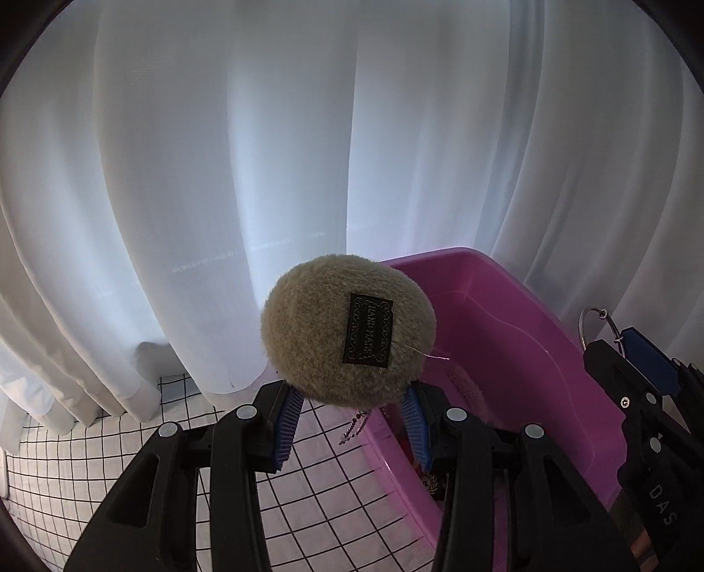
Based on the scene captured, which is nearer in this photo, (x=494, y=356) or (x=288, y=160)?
(x=288, y=160)

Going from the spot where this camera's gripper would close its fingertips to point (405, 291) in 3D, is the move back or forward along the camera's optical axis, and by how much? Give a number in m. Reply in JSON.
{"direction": "back", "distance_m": 0.024}

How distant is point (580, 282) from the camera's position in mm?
311

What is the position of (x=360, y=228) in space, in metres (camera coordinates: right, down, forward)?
(0.011, -0.088, 0.354)

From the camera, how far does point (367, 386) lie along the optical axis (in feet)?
0.321

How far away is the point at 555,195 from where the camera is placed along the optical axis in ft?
1.062

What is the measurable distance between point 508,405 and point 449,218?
274 mm

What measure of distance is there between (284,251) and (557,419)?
0.382 metres

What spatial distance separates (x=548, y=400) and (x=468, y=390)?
0.137 metres

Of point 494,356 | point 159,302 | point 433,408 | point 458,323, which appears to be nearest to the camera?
point 433,408

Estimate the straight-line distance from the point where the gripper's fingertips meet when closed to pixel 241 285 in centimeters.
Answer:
18.8

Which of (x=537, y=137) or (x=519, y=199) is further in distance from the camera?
(x=519, y=199)

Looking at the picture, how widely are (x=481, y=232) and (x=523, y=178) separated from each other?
0.111 m

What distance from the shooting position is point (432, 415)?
3.20 inches

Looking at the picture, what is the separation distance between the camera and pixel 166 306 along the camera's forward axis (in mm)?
240

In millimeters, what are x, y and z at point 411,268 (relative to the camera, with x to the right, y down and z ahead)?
(73, -32, 328)

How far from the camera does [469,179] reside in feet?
1.097

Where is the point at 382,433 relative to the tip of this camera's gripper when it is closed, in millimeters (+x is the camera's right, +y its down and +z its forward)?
(20, 55, 27)

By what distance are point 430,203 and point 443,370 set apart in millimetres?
253

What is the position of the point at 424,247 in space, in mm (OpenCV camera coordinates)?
(107, -68, 385)

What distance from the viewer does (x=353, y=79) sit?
217 millimetres

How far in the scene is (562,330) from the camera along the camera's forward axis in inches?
8.43

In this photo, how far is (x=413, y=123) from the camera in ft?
0.887

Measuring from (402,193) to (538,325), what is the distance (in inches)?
9.12

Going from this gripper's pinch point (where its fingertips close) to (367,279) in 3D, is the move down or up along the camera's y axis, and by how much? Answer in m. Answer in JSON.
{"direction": "up", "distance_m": 0.040}

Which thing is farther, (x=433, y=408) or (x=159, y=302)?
(x=159, y=302)

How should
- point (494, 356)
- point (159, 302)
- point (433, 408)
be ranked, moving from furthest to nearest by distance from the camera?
point (494, 356) > point (159, 302) > point (433, 408)
